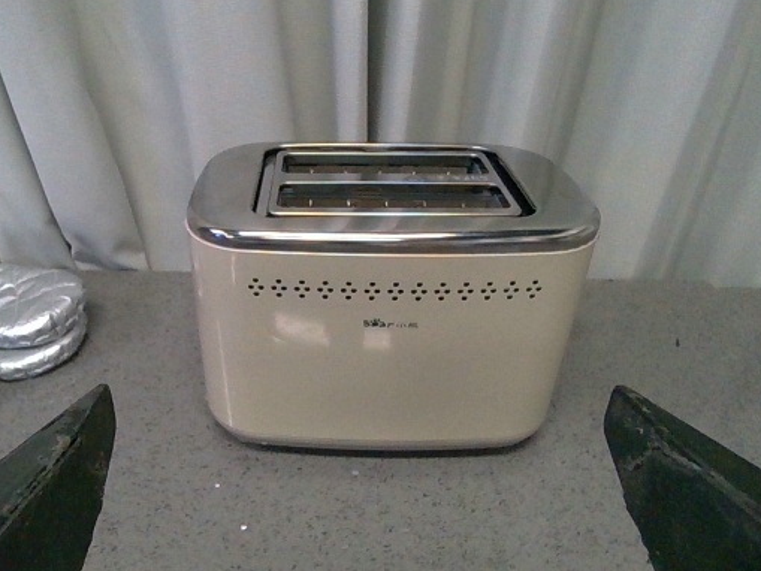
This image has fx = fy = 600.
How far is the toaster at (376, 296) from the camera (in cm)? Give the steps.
Physical size ≈ 22.9 cm
Endpoints: (196, 294), (577, 300)
Apparent size = √((577 - 196)² + (300 - 294)²) = 381 px
Depth = focal length · physical size / apparent size = 600 · 22.9 / 381 = 36.1 cm
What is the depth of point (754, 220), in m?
0.615
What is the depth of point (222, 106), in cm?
53.9
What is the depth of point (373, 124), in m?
0.590
